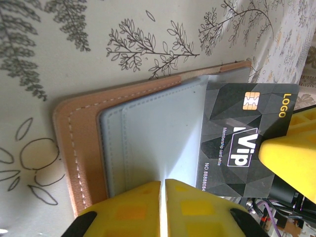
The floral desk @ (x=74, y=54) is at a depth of 57 mm.
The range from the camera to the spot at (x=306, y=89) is 560 mm.
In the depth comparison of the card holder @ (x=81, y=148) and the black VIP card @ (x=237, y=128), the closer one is the card holder.
